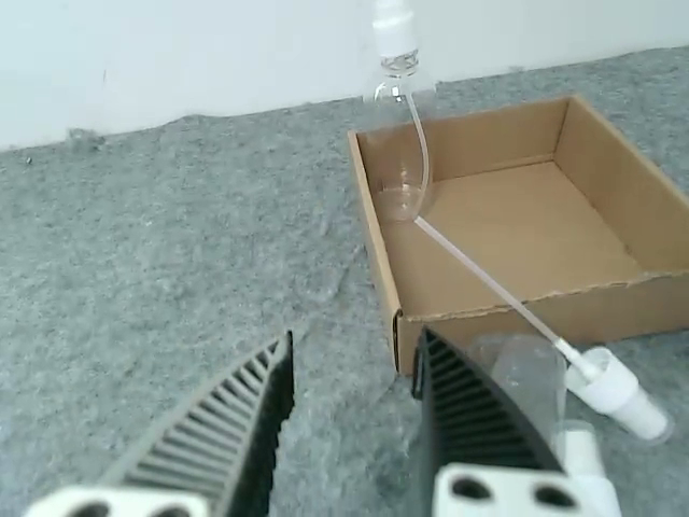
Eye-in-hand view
Depth reading at the spot at pixel 194,45? Round it.
16 in.
depth from camera for the spot at pixel 388,283
Round it.
9 in.
Judging by depth only, is the spot at pixel 309,86 nearer to the viewer than the spot at pixel 403,136? Return a boolean.
False
I'm trying to tell which is farther from the camera, the spot at pixel 117,224 or the spot at pixel 596,277.
The spot at pixel 117,224.
Please determine how far apart the spot at pixel 596,277 and the spot at pixel 388,283 are. Round it.
5 in.
distance camera the spot at pixel 97,220
Round it.
14 in.
